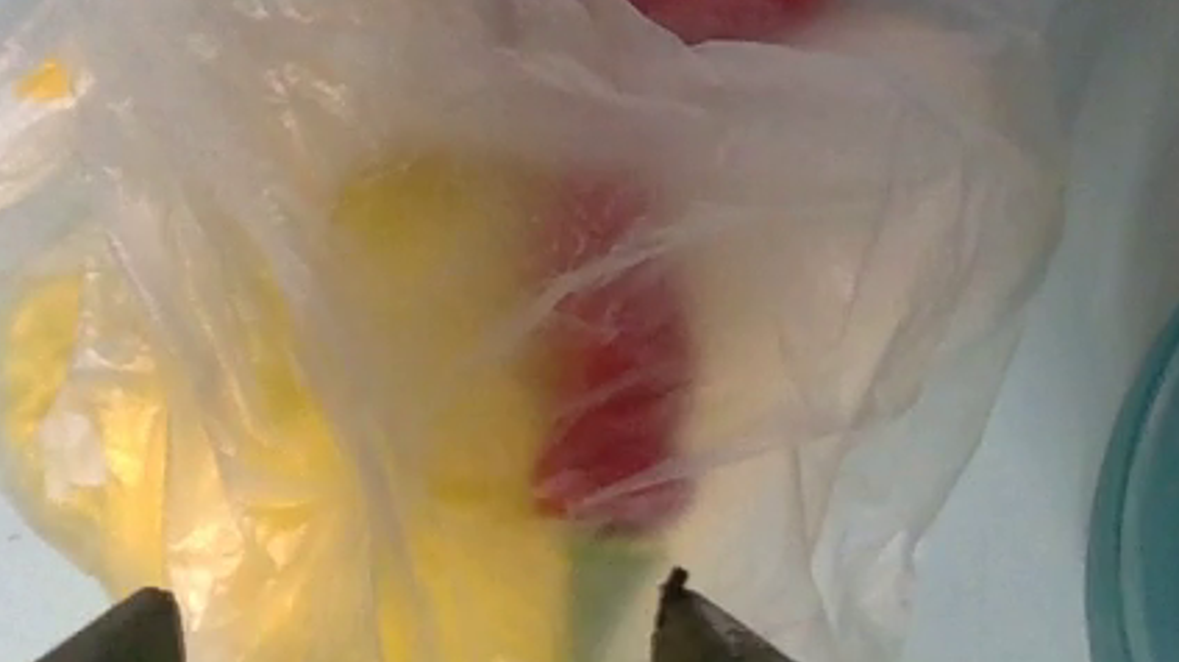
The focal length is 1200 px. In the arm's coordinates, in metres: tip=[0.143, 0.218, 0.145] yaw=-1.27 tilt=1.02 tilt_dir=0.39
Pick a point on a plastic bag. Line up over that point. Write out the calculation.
Plastic bag: at (482, 176)
Going straight down, the gripper lands at: (434, 619)
Gap right in the picture ≈ 0.008 m
Gap up in the picture ≈ 0.057 m
Picture right, in the arm's axes = (cos(yaw), sin(yaw)) = (cos(-1.27), sin(-1.27)) = (0.296, -0.955)
Picture up, in the arm's axes = (-sin(yaw), cos(yaw)) = (0.955, 0.296)
Move = gap right × picture right + gap up × picture up = 0.008 × (0.296, -0.955) + 0.057 × (0.955, 0.296) = (0.057, 0.009) m
Target = tip + move = (0.143, 0.218) + (0.057, 0.009) = (0.200, 0.227) m
Distance to move = √(0.057² + 0.009²) = 0.058 m
Lined up before the move (within 0.02 m)? 0.058 ≥ 0.02, so no
